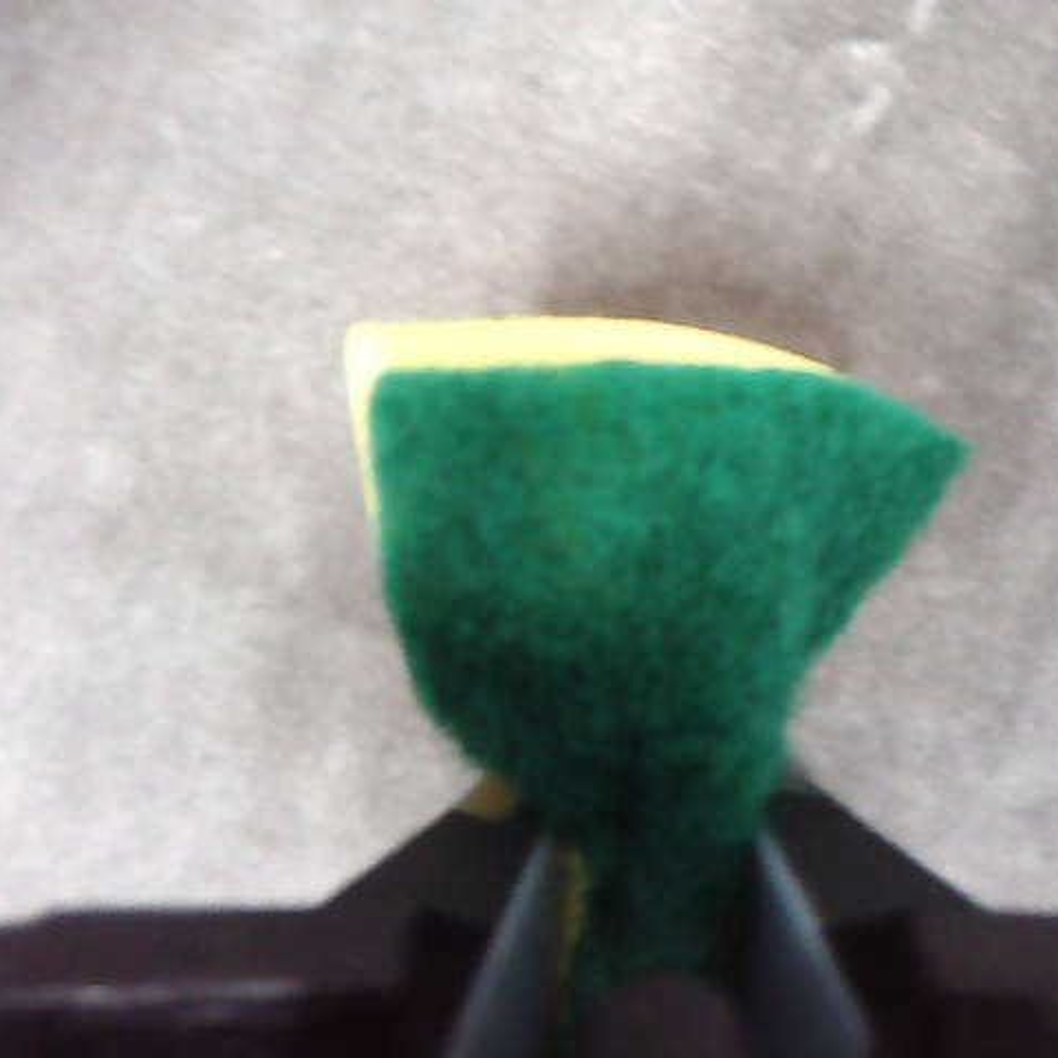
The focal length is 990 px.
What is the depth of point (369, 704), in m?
0.134
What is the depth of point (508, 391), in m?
0.096
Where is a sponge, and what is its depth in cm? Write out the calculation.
Location: (640, 574)
Endpoints: (366, 490), (792, 716)
Apparent span = sqrt((792 - 366)^2 + (716 - 490)^2) = 482 px
Actual span ≈ 4.9 cm
Depth = focal length * actual span / apparent span = 990 * 4.9 / 482 = 10.1 cm
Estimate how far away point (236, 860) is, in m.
0.137
